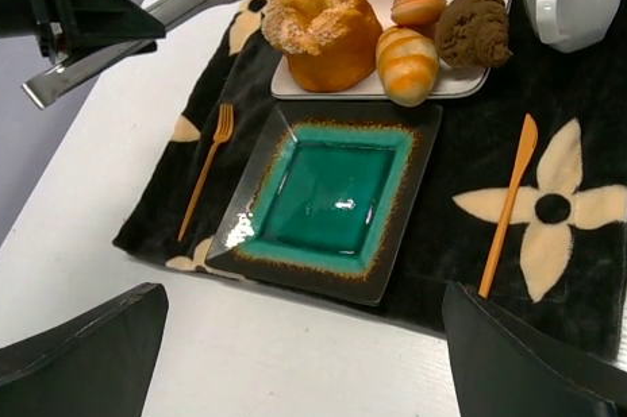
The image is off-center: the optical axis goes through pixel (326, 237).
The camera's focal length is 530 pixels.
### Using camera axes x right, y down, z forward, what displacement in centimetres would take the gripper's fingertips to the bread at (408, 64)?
[8.3, -17.8, 34.1]

